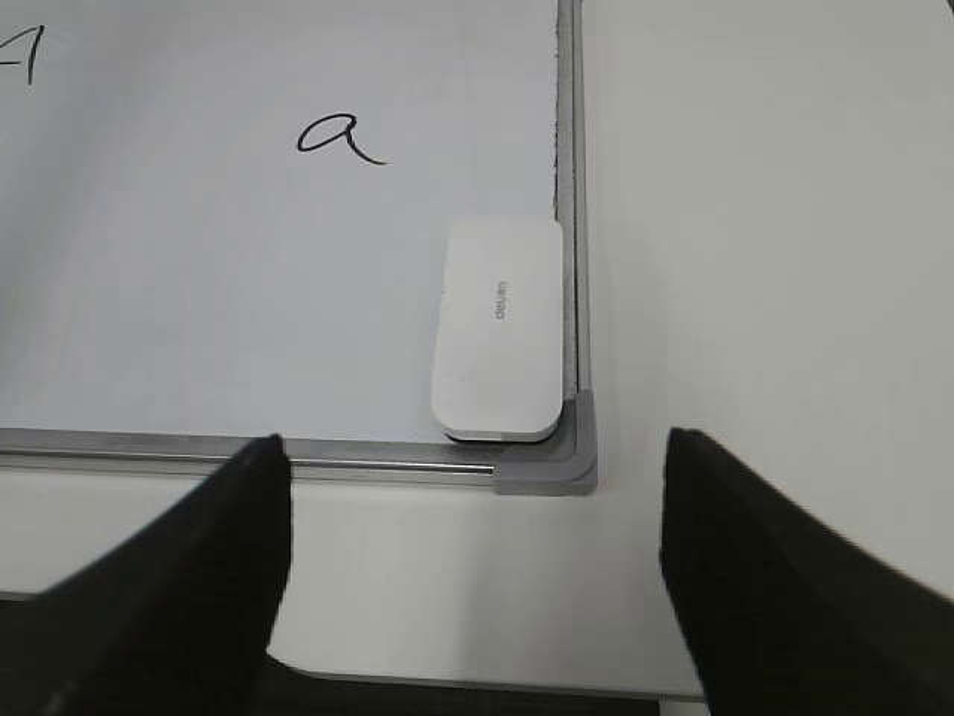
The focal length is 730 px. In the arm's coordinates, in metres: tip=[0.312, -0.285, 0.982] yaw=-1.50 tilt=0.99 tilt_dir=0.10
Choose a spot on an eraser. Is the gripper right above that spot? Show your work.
Eraser: at (498, 333)
Going straight down, the gripper lands at: (487, 668)
Error right in the picture ≈ 0.009 m
Error up in the picture ≈ 0.146 m
Picture right, in the arm's axes = (cos(yaw), sin(yaw)) = (cos(-1.50), sin(-1.50)) = (0.071, -0.997)
Picture up, in the arm's axes = (-sin(yaw), cos(yaw)) = (0.997, 0.071)
Move = error right × picture right + error up × picture up = 0.009 × (0.071, -0.997) + 0.146 × (0.997, 0.071) = (0.146, 0.001) m
Target = tip + move = (0.312, -0.285) + (0.146, 0.001) = (0.458, -0.284) m
Length of the move = √(0.146² + 0.001²) = 0.146 m
Lined up (within 0.02 m)? 0.146 ≥ 0.02, so no
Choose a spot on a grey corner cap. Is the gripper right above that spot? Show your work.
Grey corner cap: at (558, 448)
Going straight down, the gripper lands at: (487, 668)
Error right in the picture ≈ 0.034 m
Error up in the picture ≈ 0.089 m
Picture right, in the arm's axes = (cos(yaw), sin(yaw)) = (cos(-1.50), sin(-1.50)) = (0.071, -0.997)
Picture up, in the arm's axes = (-sin(yaw), cos(yaw)) = (0.997, 0.071)
Move = error right × picture right + error up × picture up = 0.034 × (0.071, -0.997) + 0.089 × (0.997, 0.071) = (0.091, -0.028) m
Target = tip + move = (0.312, -0.285) + (0.091, -0.028) = (0.403, -0.313) m
Length of the move = √(0.091² + (-0.028)²) = 0.095 m
Lined up (within 0.02 m)? 0.095 ≥ 0.02, so no
